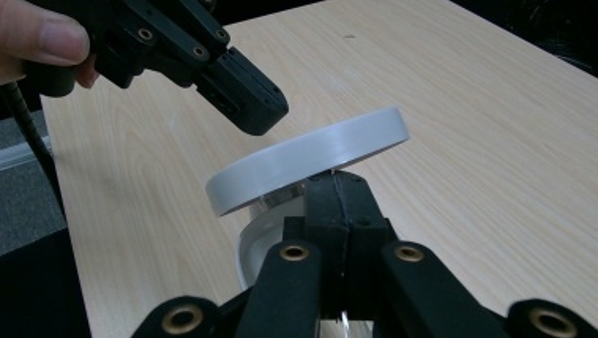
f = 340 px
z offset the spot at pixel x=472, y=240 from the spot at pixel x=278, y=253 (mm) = 202
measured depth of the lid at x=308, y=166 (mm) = 97
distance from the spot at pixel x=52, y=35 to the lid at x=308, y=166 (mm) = 107
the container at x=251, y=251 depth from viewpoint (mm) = 155
